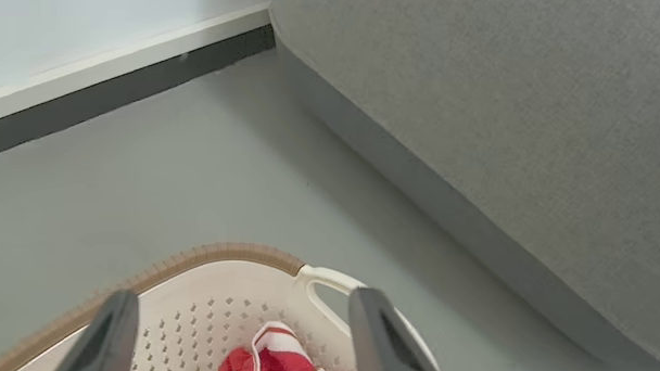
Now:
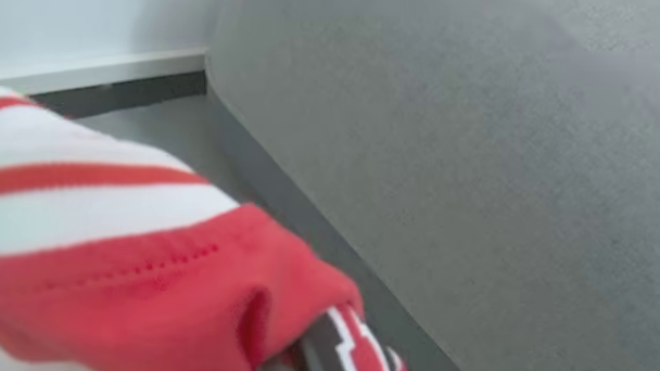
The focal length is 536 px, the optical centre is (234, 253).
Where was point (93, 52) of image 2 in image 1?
[167, 25]
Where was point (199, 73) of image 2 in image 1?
[264, 28]
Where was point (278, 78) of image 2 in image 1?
[338, 15]
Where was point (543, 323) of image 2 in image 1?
[626, 208]
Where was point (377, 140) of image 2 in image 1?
[439, 56]
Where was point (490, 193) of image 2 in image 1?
[556, 87]
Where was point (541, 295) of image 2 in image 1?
[620, 180]
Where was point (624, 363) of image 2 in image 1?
out of view
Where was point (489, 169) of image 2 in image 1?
[552, 64]
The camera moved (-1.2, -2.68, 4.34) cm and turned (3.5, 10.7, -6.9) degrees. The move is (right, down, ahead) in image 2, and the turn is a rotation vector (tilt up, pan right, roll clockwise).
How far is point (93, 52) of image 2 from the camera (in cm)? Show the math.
In image 1: (167, 25)
Lens distortion: small
Corrected for the turn = (167, 25) rotated by (-3.5, -10.7, 6.9) degrees = (92, 43)
Disparity in y = 43 − 52 = -9 px, too small to triangulate
Estimated depth ≈ 55.9 cm
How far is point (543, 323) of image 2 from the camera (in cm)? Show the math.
In image 1: (626, 208)
Lens distortion: too large to triangulate
Estimated depth ≈ 35.9 cm
